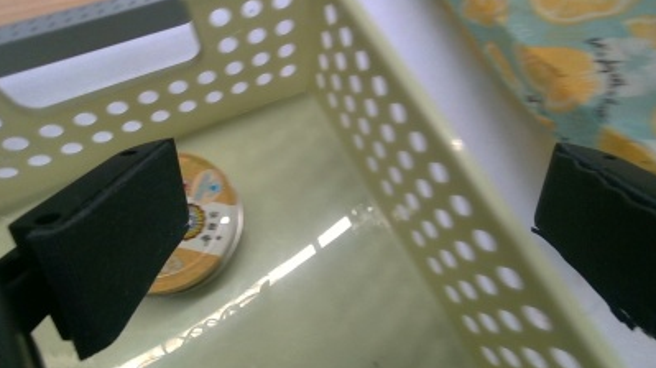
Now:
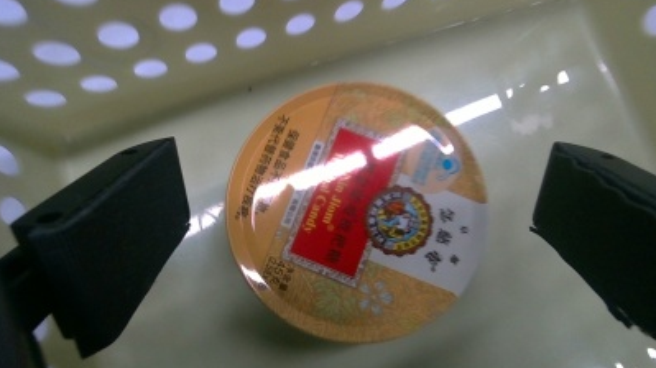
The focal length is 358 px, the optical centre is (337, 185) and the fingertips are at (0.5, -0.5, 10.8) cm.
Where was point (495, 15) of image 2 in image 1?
[260, 107]
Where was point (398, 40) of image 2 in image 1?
[204, 126]
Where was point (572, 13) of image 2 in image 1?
[309, 101]
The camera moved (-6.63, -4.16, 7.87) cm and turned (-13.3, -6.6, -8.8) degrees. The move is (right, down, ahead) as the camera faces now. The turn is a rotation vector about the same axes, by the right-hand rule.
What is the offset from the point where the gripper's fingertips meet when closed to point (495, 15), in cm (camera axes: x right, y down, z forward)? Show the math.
In image 1: (260, 107)
Lens distortion: small
Corrected for the turn = (260, 107) rotated by (13.3, 6.6, 8.8) degrees = (318, 7)
Parallax in x = 318 - 495 = -177 px
Pixels from centre = 318 - 337 = -19 px
Depth = (focal length * move right - pixels from centre * move ahead) / parallax = (358 * (-6.63) - (-19) * 7.87) / (-177) = (-2373.54 - (-149.53)) / (-177) = -2224.01 / (-177) = 12.6 cm
Right of the camera = (x - centre x) * depth / focal length = (495 - 337) * 12.6 / 358 = 5.6 cm
Down from the camera = (y - centre y) * depth / focal length = (15 - 185) * 12.6 / 358 = -6.0 cm
From the fingertips = (right, down, depth) - fingertips = (5.6, -6.0, 12.6) - (0.5, -0.5, 10.8) = (5.1, -5.5, 1.8) cm
If I closed now, would that point be between the fingertips? no
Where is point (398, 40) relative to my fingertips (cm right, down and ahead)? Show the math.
In image 1: (204, 126)
Lens distortion: small
Corrected for the turn = (204, 126) rotated by (13.3, 6.6, 8.8) degrees = (259, 22)
Parallax in x = 259 - 398 = -139 px
Pixels from centre = 259 - 337 = -78 px
Depth = (focal length * move right - pixels from centre * move ahead) / parallax = (358 * (-6.63) - (-78) * 7.87) / (-139) = (-2373.54 - (-613.86)) / (-139) = -1759.68 / (-139) = 12.7 cm
Right of the camera = (x - centre x) * depth / focal length = (398 - 337) * 12.7 / 358 = 2.2 cm
Down from the camera = (y - centre y) * depth / focal length = (40 - 185) * 12.7 / 358 = -5.1 cm
From the fingertips = (right, down, depth) - fingertips = (2.2, -5.1, 12.7) - (0.5, -0.5, 10.8) = (1.7, -4.6, 1.9) cm
If I closed now, would that point be between the fingertips? no
